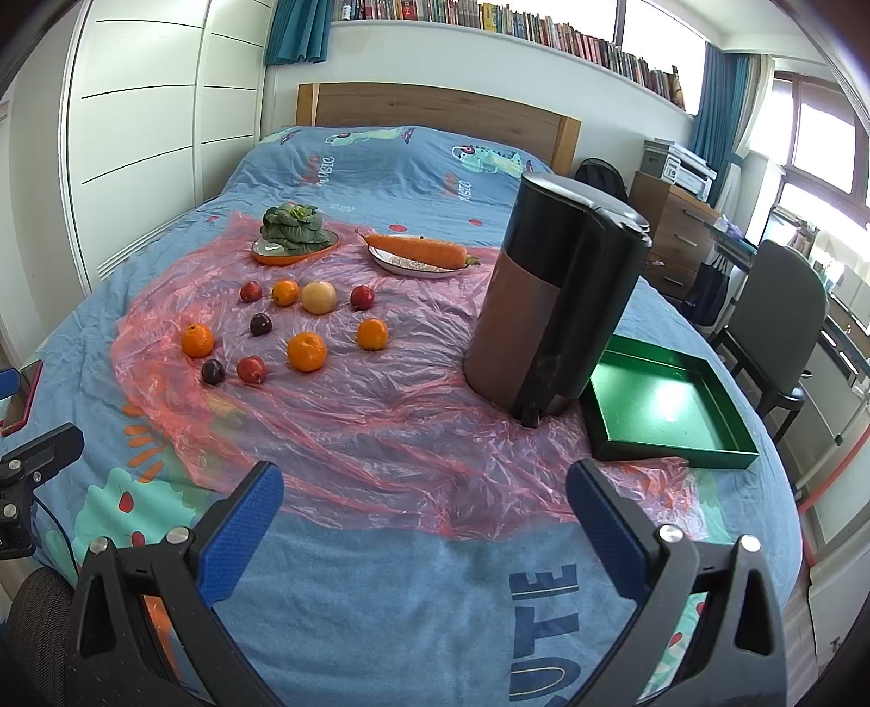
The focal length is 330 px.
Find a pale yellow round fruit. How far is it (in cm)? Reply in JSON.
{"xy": [318, 298], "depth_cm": 43.5}
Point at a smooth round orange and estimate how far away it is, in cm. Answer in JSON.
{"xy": [306, 349], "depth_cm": 34.6}
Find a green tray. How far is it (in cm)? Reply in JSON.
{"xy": [651, 401], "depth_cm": 39.0}
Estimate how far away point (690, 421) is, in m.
0.37
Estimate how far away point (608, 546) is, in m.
0.07
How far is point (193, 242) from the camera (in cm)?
59.7
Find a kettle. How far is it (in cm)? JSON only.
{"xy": [575, 246], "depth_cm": 23.4}
